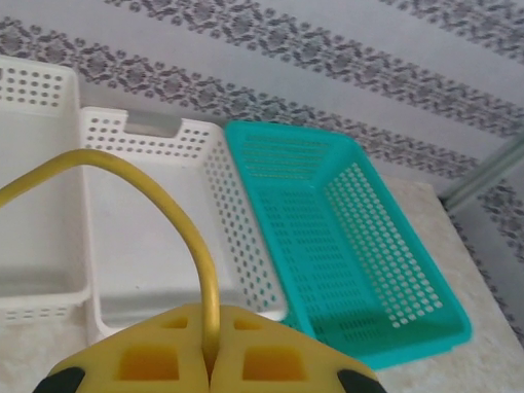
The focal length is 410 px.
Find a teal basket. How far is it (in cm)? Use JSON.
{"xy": [366, 290], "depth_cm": 60.9}
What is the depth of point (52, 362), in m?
0.392
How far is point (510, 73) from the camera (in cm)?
68.4
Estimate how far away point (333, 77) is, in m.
0.661
